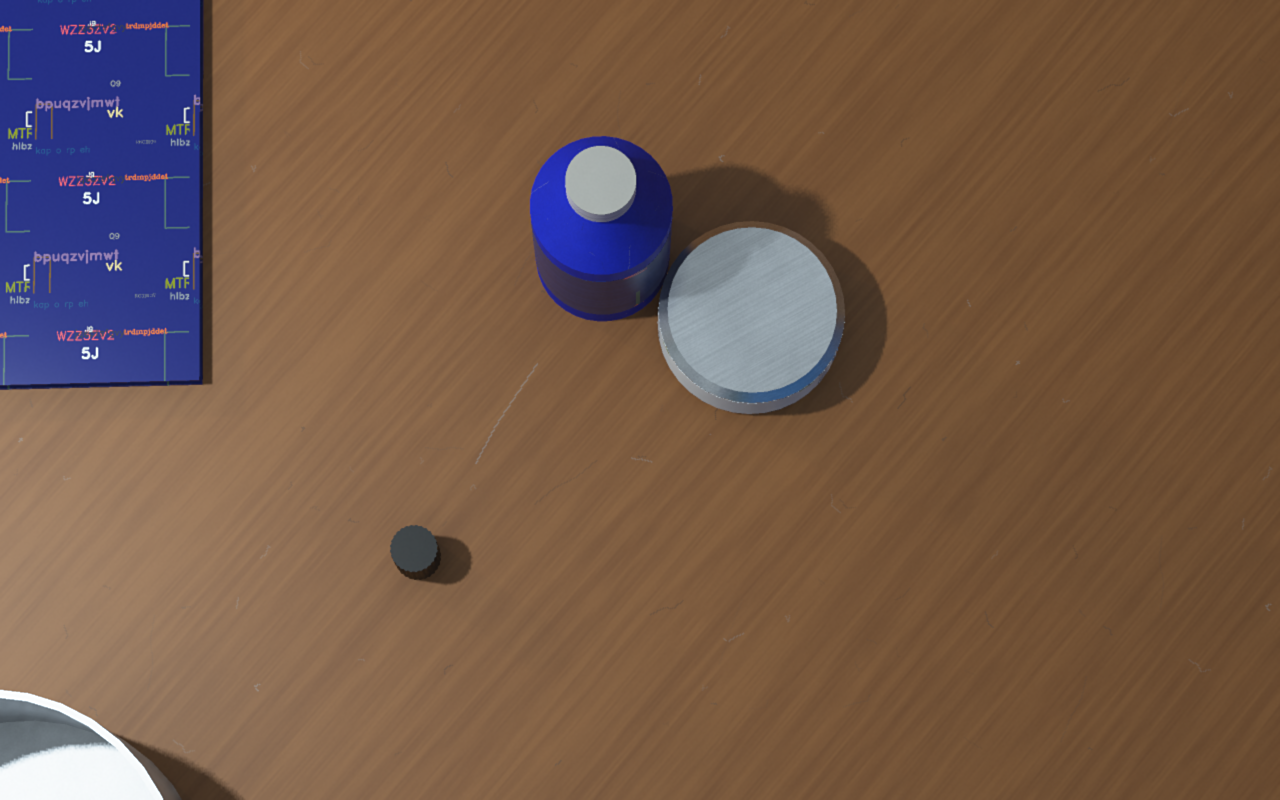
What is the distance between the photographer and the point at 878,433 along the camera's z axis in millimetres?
1347

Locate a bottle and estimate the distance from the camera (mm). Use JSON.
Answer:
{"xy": [601, 227], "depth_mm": 1245}

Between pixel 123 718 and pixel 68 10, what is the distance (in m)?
0.334

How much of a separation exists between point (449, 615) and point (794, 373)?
0.631 ft

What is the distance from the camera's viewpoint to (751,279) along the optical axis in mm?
1324

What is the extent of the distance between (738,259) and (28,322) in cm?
32.9

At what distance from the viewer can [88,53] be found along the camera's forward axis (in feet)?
4.485

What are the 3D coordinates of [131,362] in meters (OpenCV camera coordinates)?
(-0.234, -0.017, 1.339)

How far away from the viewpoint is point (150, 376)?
52.66 inches

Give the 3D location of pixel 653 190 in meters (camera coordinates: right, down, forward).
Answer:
(0.006, -0.091, 1.259)

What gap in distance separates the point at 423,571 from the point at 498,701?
69mm

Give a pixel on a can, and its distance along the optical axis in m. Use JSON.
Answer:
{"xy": [750, 317], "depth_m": 1.321}

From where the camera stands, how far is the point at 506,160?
1370 millimetres

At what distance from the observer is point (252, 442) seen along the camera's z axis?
4.409 ft

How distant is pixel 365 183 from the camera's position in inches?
53.85

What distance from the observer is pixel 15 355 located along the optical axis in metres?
1.339
